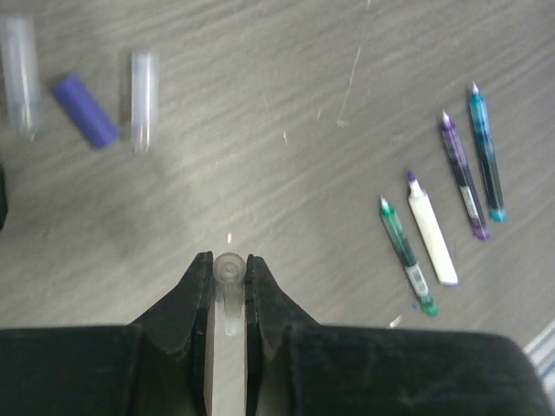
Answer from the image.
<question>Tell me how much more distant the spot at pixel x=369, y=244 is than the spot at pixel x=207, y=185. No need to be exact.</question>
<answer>8 centimeters.</answer>
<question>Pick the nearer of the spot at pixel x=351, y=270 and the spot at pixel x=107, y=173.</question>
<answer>The spot at pixel x=107, y=173.</answer>
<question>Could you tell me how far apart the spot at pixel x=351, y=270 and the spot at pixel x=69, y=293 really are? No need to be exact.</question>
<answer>18 centimeters.</answer>
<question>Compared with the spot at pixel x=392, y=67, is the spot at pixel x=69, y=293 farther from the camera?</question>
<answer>No.</answer>
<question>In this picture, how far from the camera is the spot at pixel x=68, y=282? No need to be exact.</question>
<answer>17 centimeters.</answer>
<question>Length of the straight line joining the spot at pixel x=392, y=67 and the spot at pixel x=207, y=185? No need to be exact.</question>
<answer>14 centimeters.</answer>
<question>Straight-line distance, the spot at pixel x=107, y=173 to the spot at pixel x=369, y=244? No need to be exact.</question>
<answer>18 centimeters.</answer>
